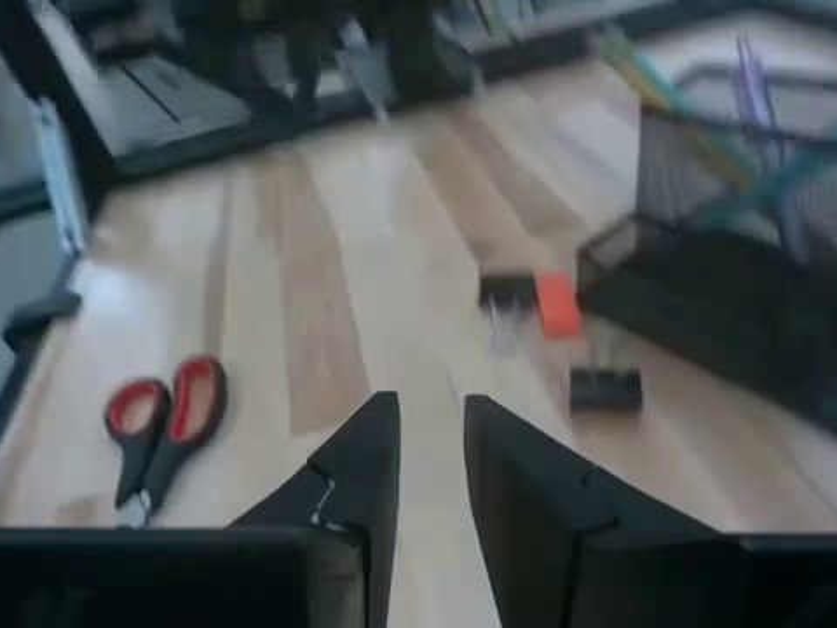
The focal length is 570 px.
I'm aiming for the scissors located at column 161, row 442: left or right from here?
Left
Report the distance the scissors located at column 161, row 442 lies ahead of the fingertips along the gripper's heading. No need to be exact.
7 in
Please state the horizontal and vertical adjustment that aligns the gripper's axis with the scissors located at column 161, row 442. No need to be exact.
Left by 5 in, down by 5 in
